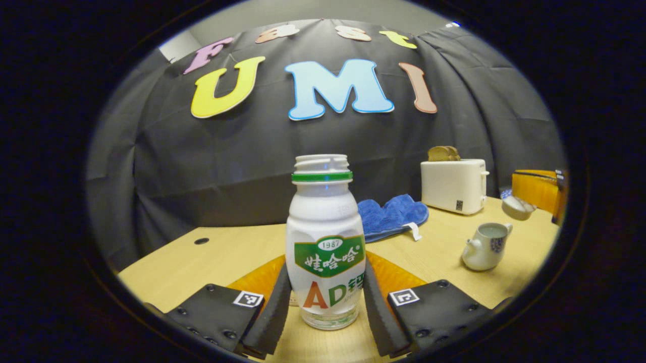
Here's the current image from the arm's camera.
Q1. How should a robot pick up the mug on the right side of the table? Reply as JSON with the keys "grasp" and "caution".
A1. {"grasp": "hold it by the handle or gently around its body", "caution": "keep it upright and avoid knocking it, as it may break or spill"}

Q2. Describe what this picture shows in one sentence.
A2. A fisheye view shows a two-fingered gripper around a white bottle at a wooden table, with a toaster, a blue cloth item and a mug behind it and colourful letters on a black curtain.

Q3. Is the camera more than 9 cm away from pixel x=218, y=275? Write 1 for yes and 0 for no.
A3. 1

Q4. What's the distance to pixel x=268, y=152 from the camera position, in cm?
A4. Maybe 49.5 cm.

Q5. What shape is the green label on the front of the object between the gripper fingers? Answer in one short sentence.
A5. It is a wide band with a rounded bump at the top.

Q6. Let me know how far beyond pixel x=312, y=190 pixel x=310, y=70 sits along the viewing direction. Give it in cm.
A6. It's 36.7 cm deeper.

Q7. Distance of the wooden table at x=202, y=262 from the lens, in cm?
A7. It's about 26.6 cm away.

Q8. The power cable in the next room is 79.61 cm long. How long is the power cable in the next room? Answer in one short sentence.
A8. The power cable is 79.61 cm long.

